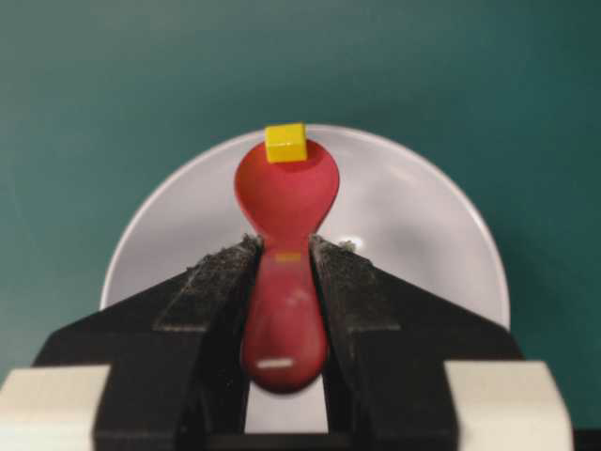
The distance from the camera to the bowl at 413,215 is 11 inches.
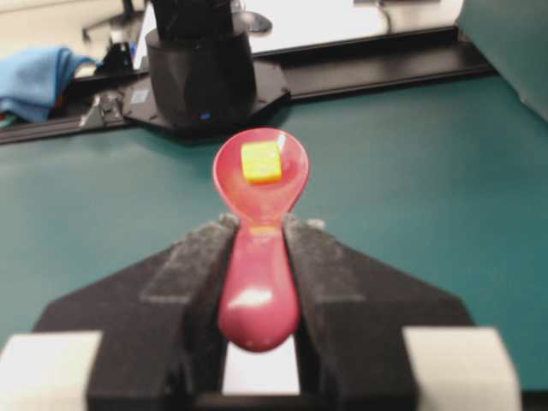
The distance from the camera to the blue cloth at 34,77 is 27 inches.
